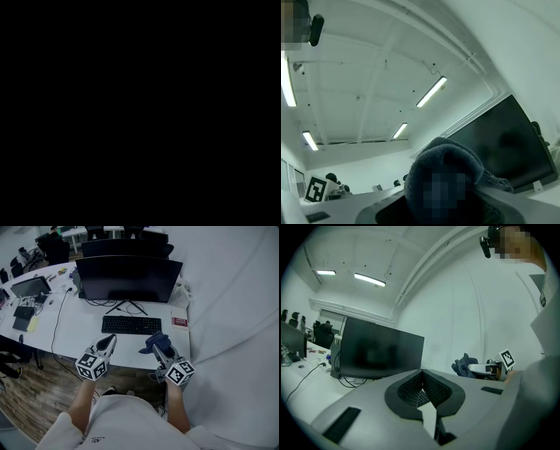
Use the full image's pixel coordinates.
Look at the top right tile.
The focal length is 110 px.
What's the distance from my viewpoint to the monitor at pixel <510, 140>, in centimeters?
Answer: 31.7 cm
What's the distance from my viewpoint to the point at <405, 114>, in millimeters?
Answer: 4440 mm
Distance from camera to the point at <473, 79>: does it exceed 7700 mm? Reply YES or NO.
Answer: NO
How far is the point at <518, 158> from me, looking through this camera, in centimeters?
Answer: 27.8 cm
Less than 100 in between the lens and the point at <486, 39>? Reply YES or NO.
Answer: YES
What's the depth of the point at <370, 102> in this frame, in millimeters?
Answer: 3160 mm
